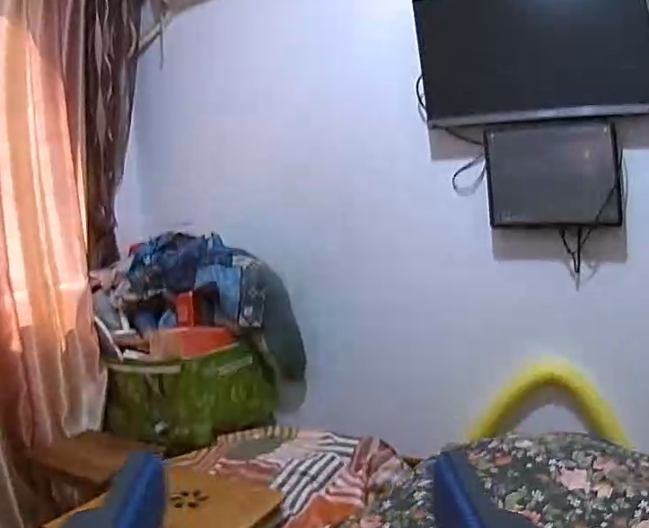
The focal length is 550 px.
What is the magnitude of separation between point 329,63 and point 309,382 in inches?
45.53

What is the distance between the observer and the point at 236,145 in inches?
82.59

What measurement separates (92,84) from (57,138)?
31.3 cm

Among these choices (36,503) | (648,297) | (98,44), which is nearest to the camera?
(648,297)

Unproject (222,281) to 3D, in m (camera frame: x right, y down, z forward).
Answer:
(-0.344, 0.057, 1.848)

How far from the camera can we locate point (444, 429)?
1.77 metres

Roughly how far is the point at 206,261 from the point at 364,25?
0.99 m

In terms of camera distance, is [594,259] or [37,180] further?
[37,180]

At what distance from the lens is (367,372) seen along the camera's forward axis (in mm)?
1895

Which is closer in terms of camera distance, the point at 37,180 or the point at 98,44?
the point at 37,180

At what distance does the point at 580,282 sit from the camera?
4.982 ft

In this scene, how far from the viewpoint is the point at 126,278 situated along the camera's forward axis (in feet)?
6.55

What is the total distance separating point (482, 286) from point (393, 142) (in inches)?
21.36

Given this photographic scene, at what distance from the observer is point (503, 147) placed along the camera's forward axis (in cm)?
152.9

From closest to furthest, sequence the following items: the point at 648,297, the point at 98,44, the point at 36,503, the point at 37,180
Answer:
the point at 648,297, the point at 36,503, the point at 37,180, the point at 98,44

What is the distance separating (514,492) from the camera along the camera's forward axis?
769mm

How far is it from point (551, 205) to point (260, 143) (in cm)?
107.9

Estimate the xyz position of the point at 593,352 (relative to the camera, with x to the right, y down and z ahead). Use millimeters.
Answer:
(812, 245, 1510)

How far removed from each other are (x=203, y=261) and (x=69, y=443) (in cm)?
76.5

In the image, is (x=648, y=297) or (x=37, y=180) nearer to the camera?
(x=648, y=297)

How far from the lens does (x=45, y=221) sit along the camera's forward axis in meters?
1.85

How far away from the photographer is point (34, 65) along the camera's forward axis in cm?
186.9

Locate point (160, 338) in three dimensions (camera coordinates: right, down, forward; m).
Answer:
(-0.543, 0.239, 1.765)
